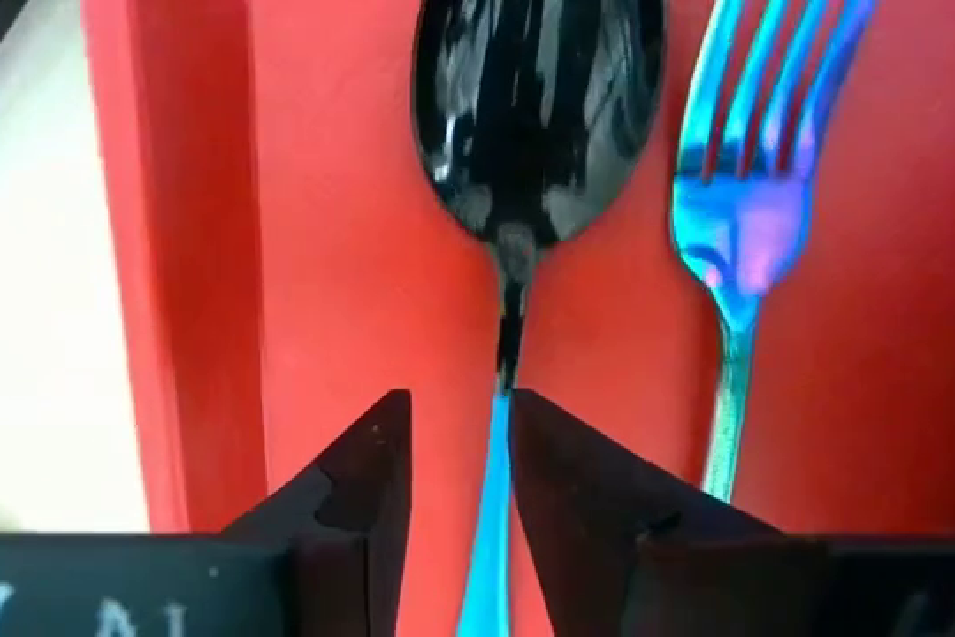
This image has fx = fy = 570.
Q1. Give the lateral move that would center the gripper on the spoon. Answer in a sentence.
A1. For the fingers to line up with the spoon, the hand should shift 1.1 centimeters right.

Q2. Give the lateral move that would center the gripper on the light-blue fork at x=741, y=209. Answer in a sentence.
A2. For the fingers to line up with the light-blue fork, the hand should shift 5.1 centimeters right.

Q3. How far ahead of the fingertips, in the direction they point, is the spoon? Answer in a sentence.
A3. The fingertips would draw even with the spoon after a forward move of 0.7 centimeters.

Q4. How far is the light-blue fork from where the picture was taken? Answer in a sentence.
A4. From the lens, the light-blue fork is about 10.4 centimeters away.

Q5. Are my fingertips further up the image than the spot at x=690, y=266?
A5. No.

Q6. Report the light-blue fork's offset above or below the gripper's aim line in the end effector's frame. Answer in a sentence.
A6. From the hand camera's perspective, the light-blue fork is offset from the gripper centerline by 3.9 centimeters up.

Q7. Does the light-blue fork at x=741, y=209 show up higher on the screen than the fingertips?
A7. Yes.

